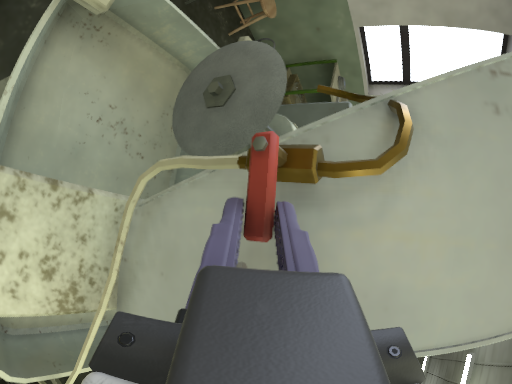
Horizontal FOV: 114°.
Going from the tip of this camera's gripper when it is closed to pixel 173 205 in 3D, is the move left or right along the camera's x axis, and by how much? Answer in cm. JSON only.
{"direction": "left", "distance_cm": 10.6}

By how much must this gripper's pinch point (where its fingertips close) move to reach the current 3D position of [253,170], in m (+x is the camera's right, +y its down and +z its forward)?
(-0.004, -0.026, -0.009)

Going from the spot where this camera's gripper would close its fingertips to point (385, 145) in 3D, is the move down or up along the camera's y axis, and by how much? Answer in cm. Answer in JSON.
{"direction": "up", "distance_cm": 5.4}

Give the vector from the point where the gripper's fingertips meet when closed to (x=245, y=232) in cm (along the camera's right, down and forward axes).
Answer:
(-0.8, 1.2, -1.5)

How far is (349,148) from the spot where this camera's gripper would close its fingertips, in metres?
0.11

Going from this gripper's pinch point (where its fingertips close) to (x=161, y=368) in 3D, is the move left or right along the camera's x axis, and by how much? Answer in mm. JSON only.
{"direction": "left", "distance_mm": 23}

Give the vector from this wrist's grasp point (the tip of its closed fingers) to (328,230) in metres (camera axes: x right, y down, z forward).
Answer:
(0.062, 0.021, 0.051)

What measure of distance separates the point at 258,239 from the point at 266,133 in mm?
66

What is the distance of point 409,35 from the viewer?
202.8cm

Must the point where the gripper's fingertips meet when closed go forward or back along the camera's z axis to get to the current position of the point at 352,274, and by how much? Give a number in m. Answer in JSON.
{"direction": "forward", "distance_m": 0.033}

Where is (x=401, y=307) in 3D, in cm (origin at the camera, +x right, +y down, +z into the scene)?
(12.1, 9.6, 17.5)

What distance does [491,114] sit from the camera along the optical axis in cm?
15.8

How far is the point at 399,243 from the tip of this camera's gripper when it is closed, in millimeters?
122

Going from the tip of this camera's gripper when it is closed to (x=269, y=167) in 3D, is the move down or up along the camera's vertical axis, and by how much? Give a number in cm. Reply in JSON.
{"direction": "up", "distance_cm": 2.7}

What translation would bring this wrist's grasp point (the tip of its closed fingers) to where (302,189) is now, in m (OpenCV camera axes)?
(0.041, -0.015, 0.069)

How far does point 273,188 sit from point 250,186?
0.047ft

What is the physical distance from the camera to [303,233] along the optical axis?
127 millimetres

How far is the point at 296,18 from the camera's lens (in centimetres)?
216.7

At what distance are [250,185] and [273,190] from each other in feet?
0.05

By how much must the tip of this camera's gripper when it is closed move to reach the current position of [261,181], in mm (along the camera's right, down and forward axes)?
(1, -19, -13)
